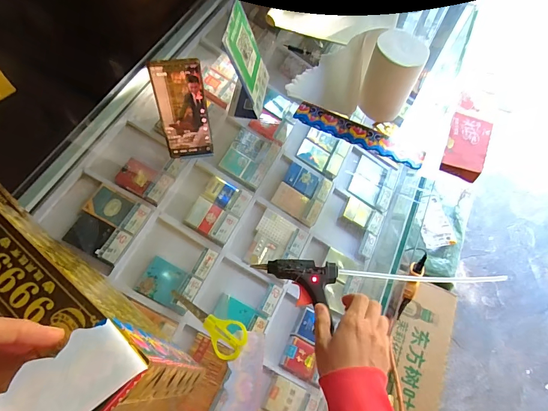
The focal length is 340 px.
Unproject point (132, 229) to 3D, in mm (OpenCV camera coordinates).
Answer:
(-238, 41, 577)

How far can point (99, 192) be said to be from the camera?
23.13 inches

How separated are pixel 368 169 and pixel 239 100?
0.343 m

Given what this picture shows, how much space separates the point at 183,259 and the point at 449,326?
55.6 cm

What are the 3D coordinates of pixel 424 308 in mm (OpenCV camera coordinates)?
(318, 218, 725)

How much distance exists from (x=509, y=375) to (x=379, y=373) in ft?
3.849

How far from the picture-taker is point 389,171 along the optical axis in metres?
0.813

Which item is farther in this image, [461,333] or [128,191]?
[461,333]

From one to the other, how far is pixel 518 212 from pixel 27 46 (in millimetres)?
2049

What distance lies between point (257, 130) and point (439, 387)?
61.6 centimetres

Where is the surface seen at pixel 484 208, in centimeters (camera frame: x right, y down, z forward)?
(96.3, 1.2, 157.2)

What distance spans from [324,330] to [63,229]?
451mm

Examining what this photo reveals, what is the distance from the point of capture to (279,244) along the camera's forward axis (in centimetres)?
67.0

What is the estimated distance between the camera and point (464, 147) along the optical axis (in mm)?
897

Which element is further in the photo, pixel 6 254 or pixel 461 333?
pixel 461 333

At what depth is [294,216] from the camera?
0.701 m

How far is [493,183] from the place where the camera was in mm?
1535

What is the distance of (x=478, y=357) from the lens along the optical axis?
122.2 centimetres

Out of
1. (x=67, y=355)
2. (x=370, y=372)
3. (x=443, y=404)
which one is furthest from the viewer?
(x=443, y=404)

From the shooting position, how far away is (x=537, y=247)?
138.5 cm

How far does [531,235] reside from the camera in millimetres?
1395

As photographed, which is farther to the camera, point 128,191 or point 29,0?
point 29,0

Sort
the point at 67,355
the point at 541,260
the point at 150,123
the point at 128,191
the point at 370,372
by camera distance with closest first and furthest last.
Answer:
the point at 67,355 → the point at 370,372 → the point at 128,191 → the point at 150,123 → the point at 541,260
